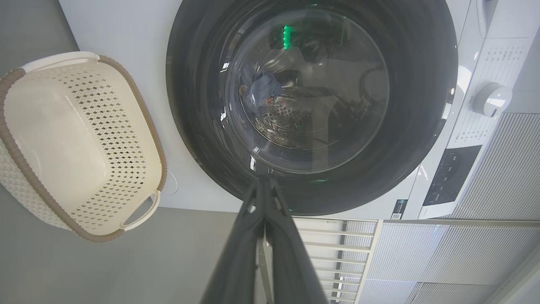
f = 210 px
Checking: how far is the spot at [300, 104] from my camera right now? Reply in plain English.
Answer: The spot at [300, 104] appears at a camera distance of 15.3 inches.
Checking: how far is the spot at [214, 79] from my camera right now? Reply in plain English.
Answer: The spot at [214, 79] appears at a camera distance of 13.8 inches.
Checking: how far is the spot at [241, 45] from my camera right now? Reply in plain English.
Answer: The spot at [241, 45] appears at a camera distance of 13.5 inches.
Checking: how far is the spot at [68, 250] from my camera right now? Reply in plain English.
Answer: The spot at [68, 250] appears at a camera distance of 14.3 inches.
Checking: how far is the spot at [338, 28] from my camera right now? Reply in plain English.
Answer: The spot at [338, 28] appears at a camera distance of 12.3 inches.
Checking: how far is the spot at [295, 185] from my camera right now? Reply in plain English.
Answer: The spot at [295, 185] appears at a camera distance of 16.5 inches.
